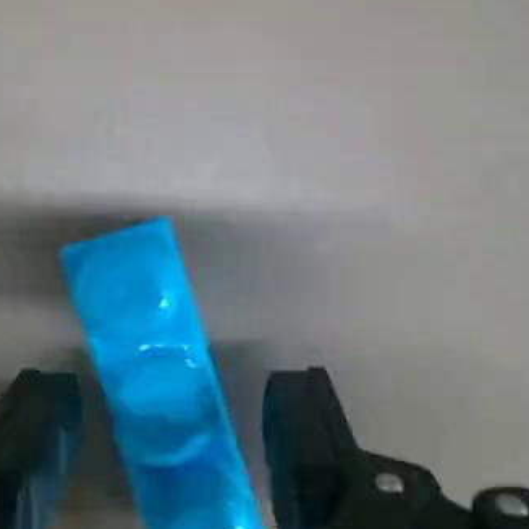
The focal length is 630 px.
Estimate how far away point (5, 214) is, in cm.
20.9
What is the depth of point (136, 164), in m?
0.213
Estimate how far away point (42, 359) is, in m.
0.208
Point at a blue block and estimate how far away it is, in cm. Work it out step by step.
Pixel: (125, 277)
Edges: (114, 420), (219, 388)
Span in pixels = sqrt((219 - 114)**2 + (420 - 388)**2) = 110 px
True span ~ 2.8 cm
Depth = focal length * true span / span in pixels = 630 * 2.8 / 110 = 16.0 cm
